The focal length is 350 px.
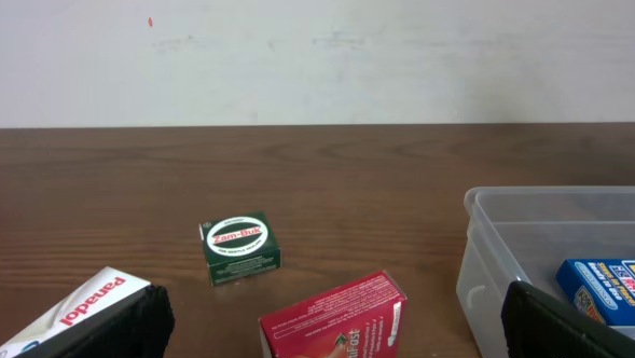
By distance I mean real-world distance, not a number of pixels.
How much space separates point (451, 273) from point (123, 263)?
1.011 feet

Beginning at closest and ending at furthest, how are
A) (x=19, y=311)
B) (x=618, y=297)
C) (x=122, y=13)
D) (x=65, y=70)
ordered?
(x=618, y=297) → (x=19, y=311) → (x=122, y=13) → (x=65, y=70)

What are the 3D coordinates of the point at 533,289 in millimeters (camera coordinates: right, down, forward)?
(53, 27, 83)

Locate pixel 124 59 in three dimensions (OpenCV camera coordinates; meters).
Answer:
(-0.300, -0.185, 0.550)

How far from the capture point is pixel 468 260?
0.841ft

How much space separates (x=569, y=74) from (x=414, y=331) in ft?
1.872

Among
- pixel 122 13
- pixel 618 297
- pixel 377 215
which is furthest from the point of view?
pixel 122 13

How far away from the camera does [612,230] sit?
0.291 metres

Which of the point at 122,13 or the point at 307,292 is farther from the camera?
the point at 122,13

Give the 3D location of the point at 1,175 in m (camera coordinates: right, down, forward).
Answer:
(-0.410, -0.005, 0.465)

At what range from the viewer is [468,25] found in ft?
1.780

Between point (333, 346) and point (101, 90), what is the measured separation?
56.9 centimetres

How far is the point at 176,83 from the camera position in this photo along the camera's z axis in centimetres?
57.2

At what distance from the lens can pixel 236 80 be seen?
574 mm

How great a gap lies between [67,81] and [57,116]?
6.9 centimetres

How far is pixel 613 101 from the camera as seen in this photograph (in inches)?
24.36

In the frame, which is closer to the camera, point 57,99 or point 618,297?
point 618,297

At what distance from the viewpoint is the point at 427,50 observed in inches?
22.03

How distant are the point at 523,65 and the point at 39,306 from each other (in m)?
0.711

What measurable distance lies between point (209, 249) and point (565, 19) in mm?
632

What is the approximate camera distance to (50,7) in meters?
0.511

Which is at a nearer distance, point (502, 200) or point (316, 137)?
point (502, 200)

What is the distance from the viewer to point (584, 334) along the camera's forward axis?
64 mm
